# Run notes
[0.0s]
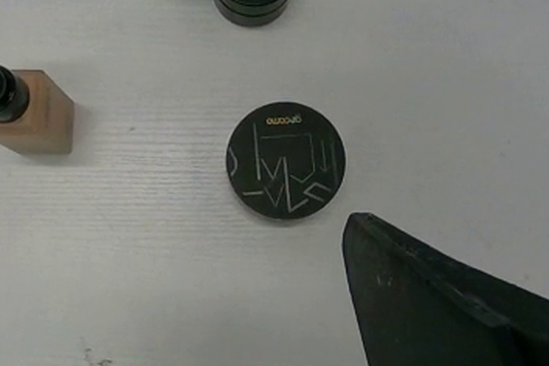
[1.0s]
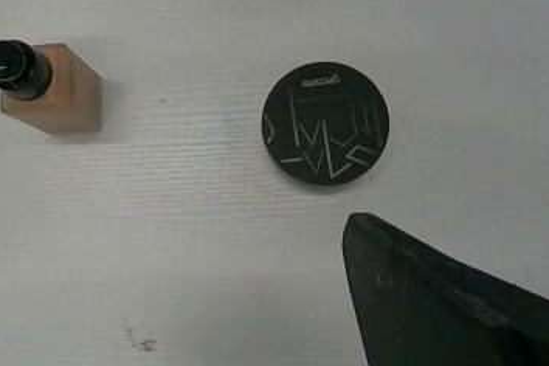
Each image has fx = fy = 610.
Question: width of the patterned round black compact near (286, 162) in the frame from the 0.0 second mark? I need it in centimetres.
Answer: 6

